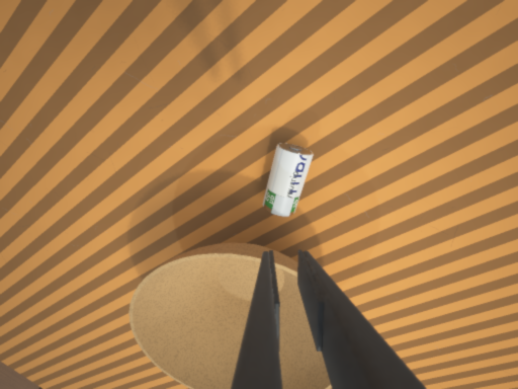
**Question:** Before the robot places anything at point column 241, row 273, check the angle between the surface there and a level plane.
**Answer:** ~0°

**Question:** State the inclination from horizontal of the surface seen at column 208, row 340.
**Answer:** ~54°

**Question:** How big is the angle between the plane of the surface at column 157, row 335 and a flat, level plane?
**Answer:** ~65°

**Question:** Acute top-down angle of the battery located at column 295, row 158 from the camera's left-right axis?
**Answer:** ~78°

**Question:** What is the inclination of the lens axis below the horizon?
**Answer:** ~65°

